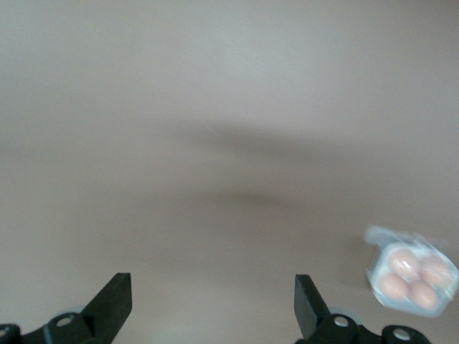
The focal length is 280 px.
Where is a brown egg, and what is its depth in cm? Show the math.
Position in the image: (392, 286)
Opposite edges: (385, 295), (402, 278)
Size in the image = √((402 − 385)² + (295 − 278)²) = 24 px
True size ≈ 3.7 cm
Depth = focal length × true size / size in the image = 280 × 3.7 / 24 = 43.2 cm
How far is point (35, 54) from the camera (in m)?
0.425
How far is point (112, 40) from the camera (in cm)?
41.0
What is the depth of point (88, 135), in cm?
45.6
